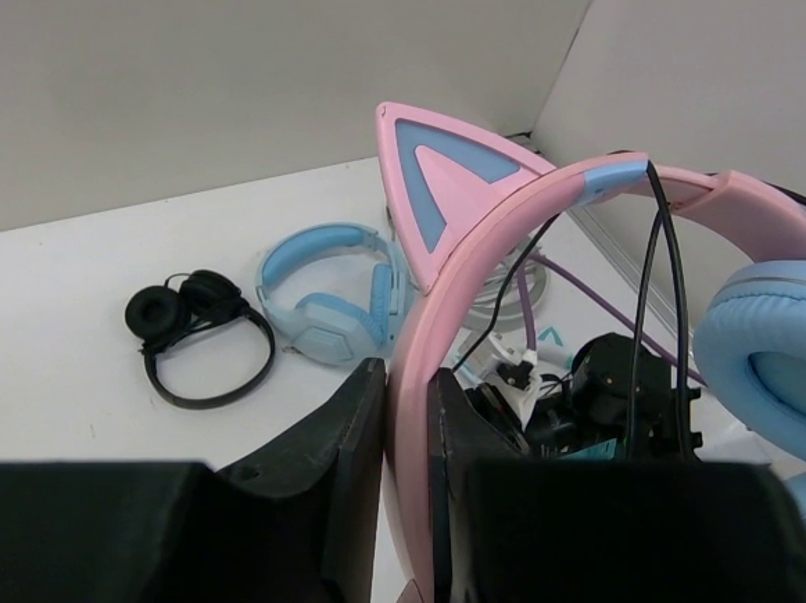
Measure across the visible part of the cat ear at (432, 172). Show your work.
Actual size ≈ 3.8 cm
Endpoints: (376, 115), (479, 220)
Apparent size = √((479 - 376)² + (220 - 115)²) = 147 px
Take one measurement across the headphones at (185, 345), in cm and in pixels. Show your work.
Actual size ≈ 14.4 cm
Endpoints: (144, 362), (261, 315)
Apparent size = √((261 - 144)² + (362 - 315)²) = 126 px
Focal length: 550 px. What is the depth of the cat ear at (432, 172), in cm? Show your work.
Distance = focal length · actual size / apparent size = 550 · 3.8 / 147 = 14.2 cm
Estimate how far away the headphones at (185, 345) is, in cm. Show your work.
Distance = focal length · actual size / apparent size = 550 · 14.4 / 126 = 62.9 cm
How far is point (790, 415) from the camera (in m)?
0.193
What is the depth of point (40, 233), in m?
0.712
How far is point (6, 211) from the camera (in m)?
0.681
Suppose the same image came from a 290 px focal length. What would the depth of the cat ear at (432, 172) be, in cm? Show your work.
Distance = focal length · actual size / apparent size = 290 · 3.8 / 147 = 7.5 cm
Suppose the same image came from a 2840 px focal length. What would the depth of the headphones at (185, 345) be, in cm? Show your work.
Distance = focal length · actual size / apparent size = 2840 · 14.4 / 126 = 324.6 cm
